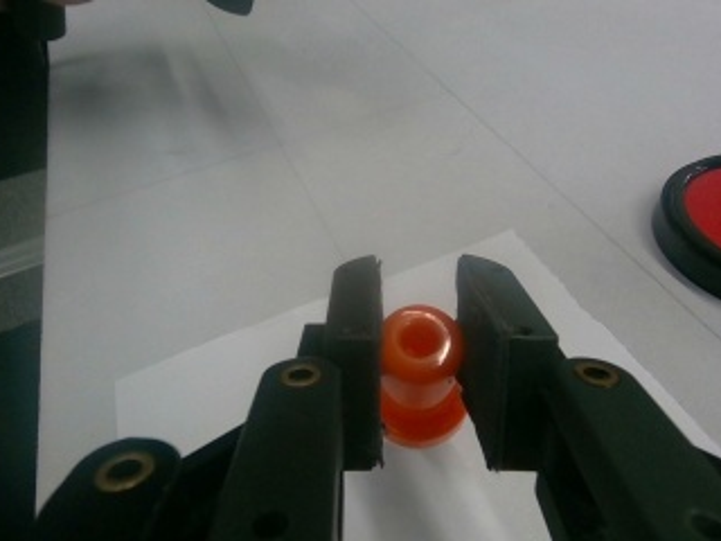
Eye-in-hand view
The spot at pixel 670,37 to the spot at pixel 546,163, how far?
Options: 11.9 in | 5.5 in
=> 5.5 in
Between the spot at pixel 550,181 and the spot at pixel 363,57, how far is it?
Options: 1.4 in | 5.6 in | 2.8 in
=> 5.6 in
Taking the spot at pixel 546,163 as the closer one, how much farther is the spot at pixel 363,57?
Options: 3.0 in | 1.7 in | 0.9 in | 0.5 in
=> 3.0 in
